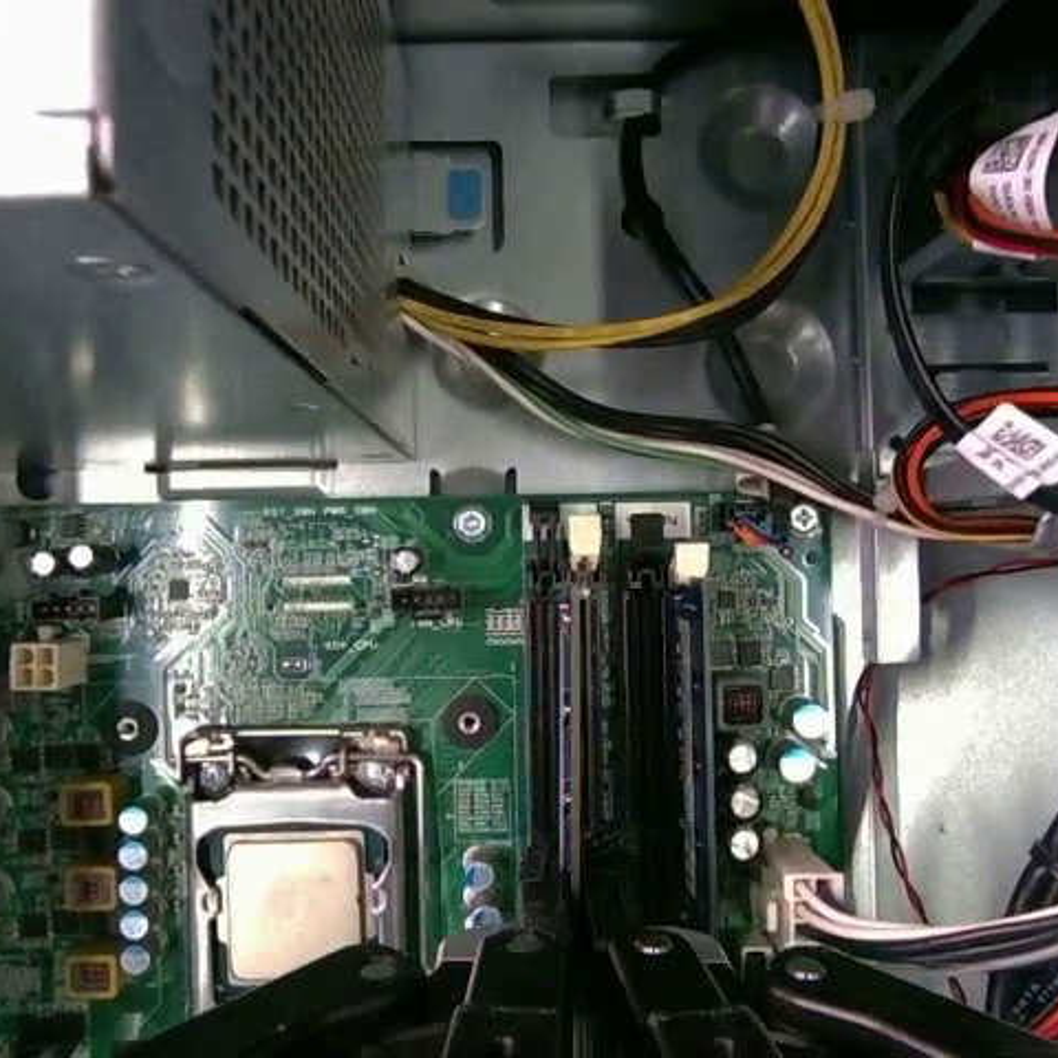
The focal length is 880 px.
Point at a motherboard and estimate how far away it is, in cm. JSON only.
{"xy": [159, 754], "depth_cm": 19.0}
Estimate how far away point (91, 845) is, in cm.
18.8
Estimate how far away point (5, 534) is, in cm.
19.2
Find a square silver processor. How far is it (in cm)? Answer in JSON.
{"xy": [292, 882], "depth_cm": 18.4}
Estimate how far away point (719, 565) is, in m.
0.192
